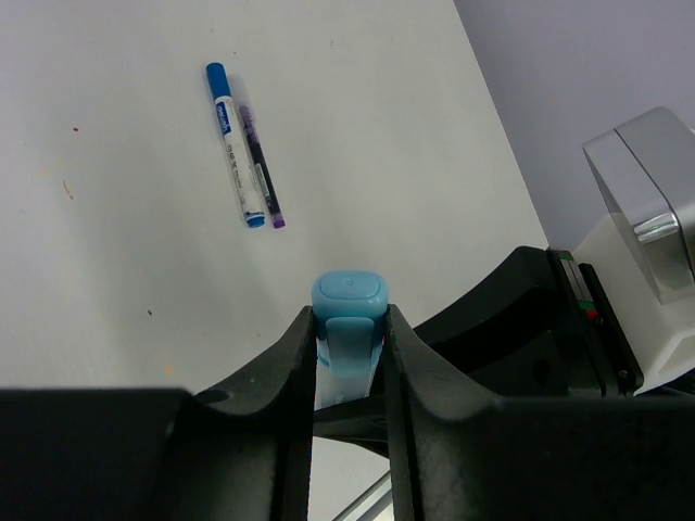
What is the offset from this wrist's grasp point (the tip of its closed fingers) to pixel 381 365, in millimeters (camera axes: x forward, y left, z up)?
(18, -13, -22)

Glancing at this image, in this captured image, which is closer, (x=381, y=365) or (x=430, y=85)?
(x=381, y=365)

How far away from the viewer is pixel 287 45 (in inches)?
16.71

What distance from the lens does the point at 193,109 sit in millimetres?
348

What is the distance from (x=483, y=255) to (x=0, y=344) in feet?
1.573

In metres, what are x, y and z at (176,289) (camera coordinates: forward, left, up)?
(0.308, 0.129, -0.019)

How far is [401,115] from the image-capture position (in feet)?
1.663

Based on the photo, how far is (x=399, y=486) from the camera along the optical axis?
0.299 ft

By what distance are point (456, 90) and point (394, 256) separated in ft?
0.968

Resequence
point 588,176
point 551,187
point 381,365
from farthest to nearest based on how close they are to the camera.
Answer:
point 551,187 > point 588,176 > point 381,365

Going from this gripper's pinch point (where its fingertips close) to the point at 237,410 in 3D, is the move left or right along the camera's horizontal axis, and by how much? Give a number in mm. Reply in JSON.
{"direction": "left", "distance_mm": 16}

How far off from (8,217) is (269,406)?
0.279 metres

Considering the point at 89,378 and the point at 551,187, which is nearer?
the point at 89,378

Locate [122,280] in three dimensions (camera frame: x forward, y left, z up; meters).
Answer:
(0.288, 0.158, -0.012)

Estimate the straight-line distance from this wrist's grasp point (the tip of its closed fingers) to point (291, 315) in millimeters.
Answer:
218

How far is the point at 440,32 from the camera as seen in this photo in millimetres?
605

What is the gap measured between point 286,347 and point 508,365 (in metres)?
0.082

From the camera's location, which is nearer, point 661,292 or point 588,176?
point 661,292

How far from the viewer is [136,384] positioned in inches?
11.00

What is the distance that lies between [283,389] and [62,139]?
0.296m

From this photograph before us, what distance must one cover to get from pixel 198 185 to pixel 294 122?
12.3 centimetres

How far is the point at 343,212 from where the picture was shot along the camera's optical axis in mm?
419

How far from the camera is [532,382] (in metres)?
0.135

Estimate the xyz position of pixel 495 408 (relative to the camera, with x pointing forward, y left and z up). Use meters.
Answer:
(0.038, -0.013, -0.013)

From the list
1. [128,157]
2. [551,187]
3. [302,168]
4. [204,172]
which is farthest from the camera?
[551,187]

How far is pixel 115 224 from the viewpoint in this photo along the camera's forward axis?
0.964ft

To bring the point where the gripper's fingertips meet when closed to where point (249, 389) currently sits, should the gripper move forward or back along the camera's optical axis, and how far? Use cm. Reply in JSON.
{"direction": "back", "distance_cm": 7.0}
